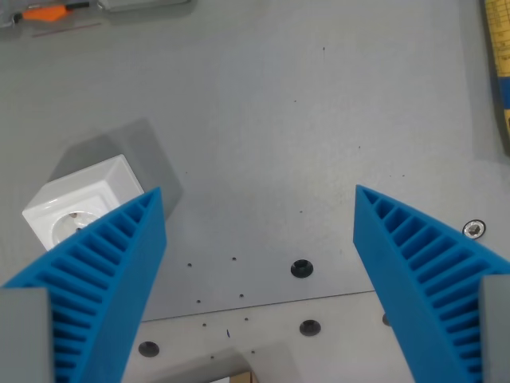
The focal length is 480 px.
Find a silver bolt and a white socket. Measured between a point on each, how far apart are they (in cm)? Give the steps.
Silver bolt: at (474, 230), depth ≈ 37.5 cm
White socket: at (80, 201), depth ≈ 30.6 cm
Gap in the image plane ≈ 28.0 cm
Depth gap = 37.5 − 30.6 = 6.9 cm
Distance = √(gap in the image plane² + depth gap²) = √(28.0² + 6.9²) = 28.8 cm
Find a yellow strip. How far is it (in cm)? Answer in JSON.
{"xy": [498, 47], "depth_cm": 30.4}
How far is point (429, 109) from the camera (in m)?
0.332
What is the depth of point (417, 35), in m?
0.311
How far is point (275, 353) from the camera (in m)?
0.425
